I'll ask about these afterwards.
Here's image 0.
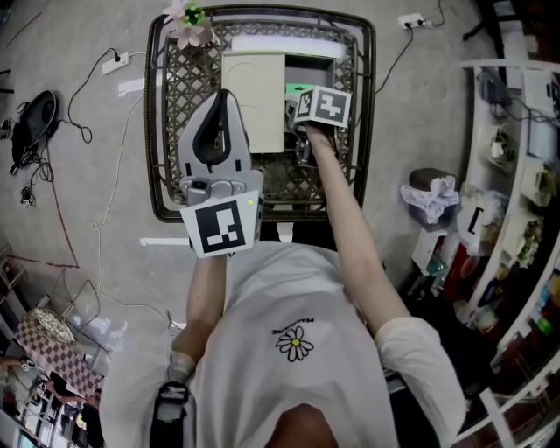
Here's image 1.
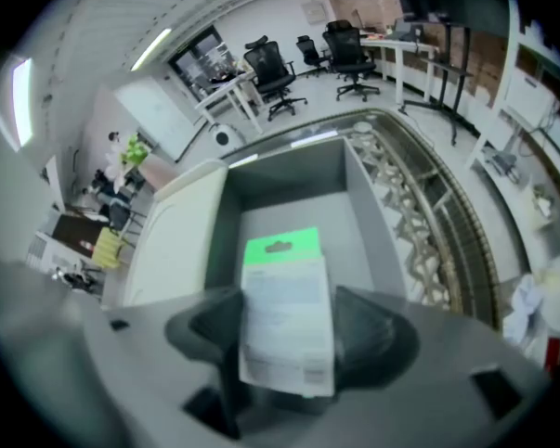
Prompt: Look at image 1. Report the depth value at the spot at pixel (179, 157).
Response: ~292.6 cm

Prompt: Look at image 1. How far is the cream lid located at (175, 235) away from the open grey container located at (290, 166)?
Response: ~13.1 cm

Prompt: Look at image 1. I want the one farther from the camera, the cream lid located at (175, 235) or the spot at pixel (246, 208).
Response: the spot at pixel (246, 208)

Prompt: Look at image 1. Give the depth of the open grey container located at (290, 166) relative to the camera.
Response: ~12.9 cm

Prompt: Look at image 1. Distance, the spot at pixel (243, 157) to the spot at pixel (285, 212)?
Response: ~19.8 cm

